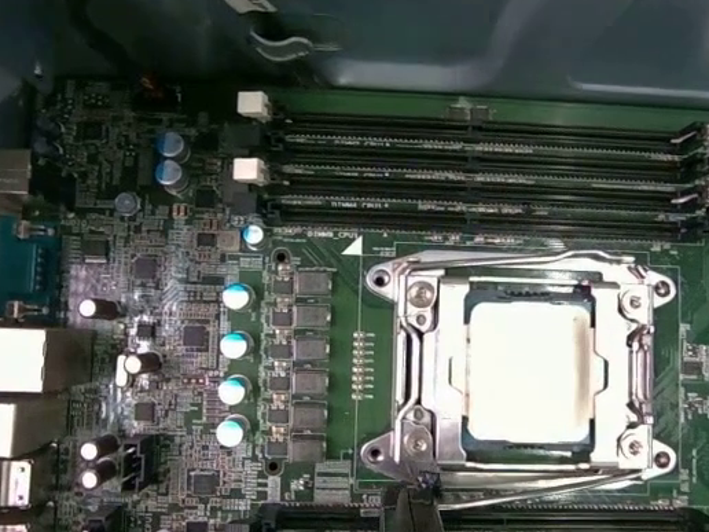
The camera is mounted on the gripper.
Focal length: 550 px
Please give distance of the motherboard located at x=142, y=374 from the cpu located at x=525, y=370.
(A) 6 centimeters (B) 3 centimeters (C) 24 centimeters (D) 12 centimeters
D
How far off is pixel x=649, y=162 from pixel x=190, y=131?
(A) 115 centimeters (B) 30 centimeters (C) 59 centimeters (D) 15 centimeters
D
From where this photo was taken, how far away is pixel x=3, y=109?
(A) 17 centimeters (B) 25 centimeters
A
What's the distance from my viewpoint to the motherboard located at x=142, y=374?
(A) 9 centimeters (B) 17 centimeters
B
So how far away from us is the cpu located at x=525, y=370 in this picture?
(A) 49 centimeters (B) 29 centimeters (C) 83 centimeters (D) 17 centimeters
D
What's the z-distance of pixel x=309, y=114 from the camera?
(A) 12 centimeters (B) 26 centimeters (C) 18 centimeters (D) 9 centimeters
C
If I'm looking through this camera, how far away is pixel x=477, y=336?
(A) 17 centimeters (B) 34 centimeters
A
